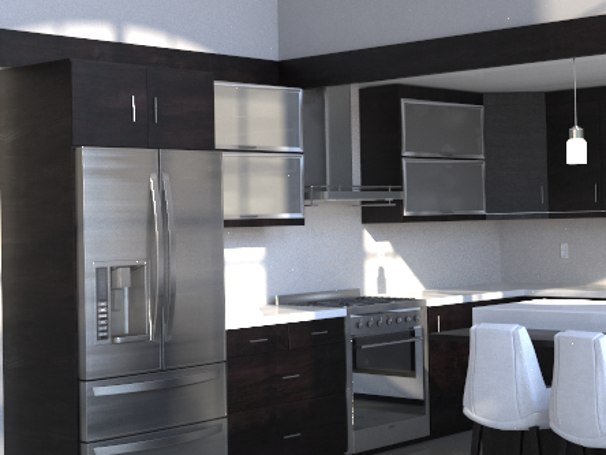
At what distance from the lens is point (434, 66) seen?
6.67m

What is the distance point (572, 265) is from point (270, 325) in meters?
3.05

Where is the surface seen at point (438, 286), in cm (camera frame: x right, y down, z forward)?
(98, 42, 871)

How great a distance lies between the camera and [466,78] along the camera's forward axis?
768 cm

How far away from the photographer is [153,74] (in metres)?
6.13

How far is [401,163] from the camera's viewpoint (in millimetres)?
7888

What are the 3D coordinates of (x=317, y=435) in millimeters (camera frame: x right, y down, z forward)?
(85, 1164, 6862)

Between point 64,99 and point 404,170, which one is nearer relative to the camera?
point 64,99

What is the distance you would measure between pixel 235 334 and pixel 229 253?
3.14 feet

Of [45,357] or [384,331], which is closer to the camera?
[45,357]

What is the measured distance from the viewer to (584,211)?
8.31 meters

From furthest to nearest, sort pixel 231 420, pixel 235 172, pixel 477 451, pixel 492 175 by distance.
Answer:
pixel 492 175
pixel 235 172
pixel 231 420
pixel 477 451

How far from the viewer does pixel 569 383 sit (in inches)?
184

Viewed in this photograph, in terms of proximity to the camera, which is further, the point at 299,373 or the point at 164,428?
the point at 299,373

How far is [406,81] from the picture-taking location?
7790 millimetres

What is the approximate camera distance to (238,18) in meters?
7.35

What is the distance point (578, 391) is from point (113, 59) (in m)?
3.31

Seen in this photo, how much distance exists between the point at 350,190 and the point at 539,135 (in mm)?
1718

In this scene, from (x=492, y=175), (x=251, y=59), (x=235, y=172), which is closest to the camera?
(x=235, y=172)

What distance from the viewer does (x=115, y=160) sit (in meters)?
5.88

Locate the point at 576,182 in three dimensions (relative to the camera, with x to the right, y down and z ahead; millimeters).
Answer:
(1919, -315, 8355)

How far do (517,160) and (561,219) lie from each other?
646mm

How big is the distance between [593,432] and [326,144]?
3.32 metres
